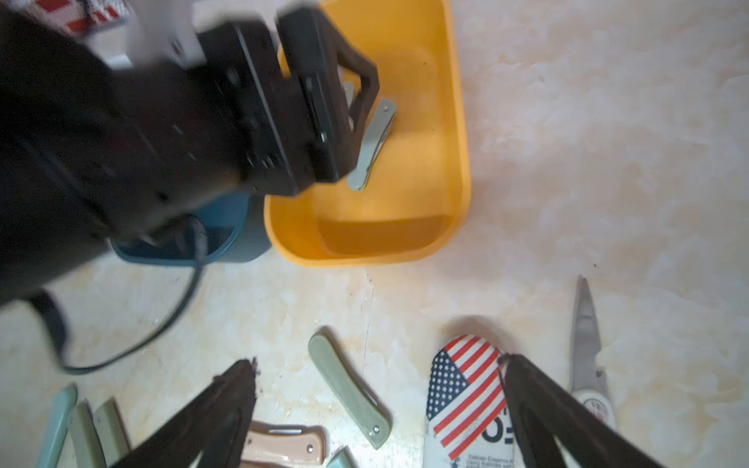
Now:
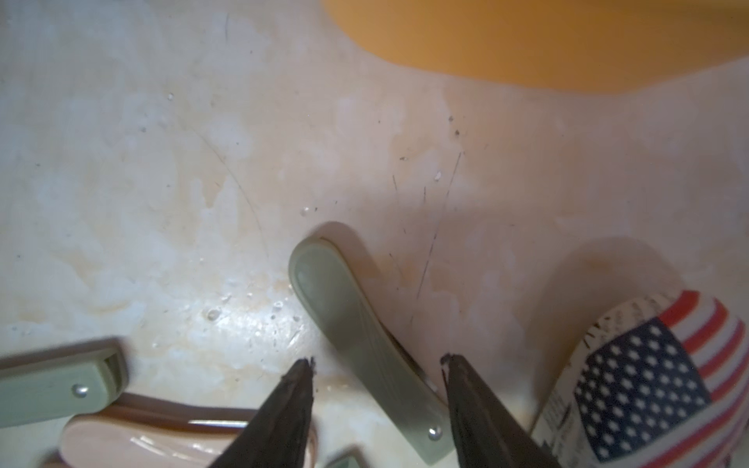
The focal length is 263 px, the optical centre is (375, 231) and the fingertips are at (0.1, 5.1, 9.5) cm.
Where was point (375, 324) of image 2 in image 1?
[343, 371]
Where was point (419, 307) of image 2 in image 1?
[366, 361]
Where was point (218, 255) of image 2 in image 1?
[283, 346]
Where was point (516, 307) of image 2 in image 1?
[411, 357]
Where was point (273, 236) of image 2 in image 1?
[304, 335]
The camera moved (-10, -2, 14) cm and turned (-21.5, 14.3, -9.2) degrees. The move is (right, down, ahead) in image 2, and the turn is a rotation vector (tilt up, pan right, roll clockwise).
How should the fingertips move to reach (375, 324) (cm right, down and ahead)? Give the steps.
Same point in image 1: (343, 371)
Lens distortion: small
With the camera's turn undone = (343, 371) rotated by (21.5, -14.3, 9.2) degrees = (266, 255)
Parallax in x = 266 − 375 = -109 px
Pixels from centre = 266 − 375 = -109 px
Depth = (focal length × move right − pixels from centre × move ahead) / parallax = (263 × (-10) − (-109) × 14) / (-109) = (-2630 − (-1526)) / (-109) = -1104 / (-109) = 10.1 cm
Right of the camera ≈ 0.0 cm
Down from the camera ≈ 3.3 cm
From the fingertips = (right, down, depth) − fingertips = (0.0, 3.3, 10.1) − (0.1, 5.1, 9.5) = (-0.1, -1.8, 0.6) cm
Would closing now pinch that exact spot? maybe
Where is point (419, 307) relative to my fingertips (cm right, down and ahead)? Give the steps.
Same point in image 1: (366, 361)
Lens distortion: small
With the camera's turn undone = (366, 361) rotated by (21.5, -14.3, 9.2) degrees = (290, 248)
Parallax in x = 290 − 419 = -129 px
Pixels from centre = 290 − 375 = -85 px
Depth = (focal length × move right − pixels from centre × move ahead) / parallax = (263 × (-10) − (-85) × 14) / (-129) = (-2630 − (-1190)) / (-129) = -1440 / (-129) = 11.2 cm
Right of the camera ≈ 1.9 cm
Down from the camera ≈ 3.0 cm
From the fingertips = (right, down, depth) − fingertips = (1.9, 3.0, 11.2) − (0.1, 5.1, 9.5) = (1.8, -2.1, 1.7) cm
Would closing now pinch that exact spot? no
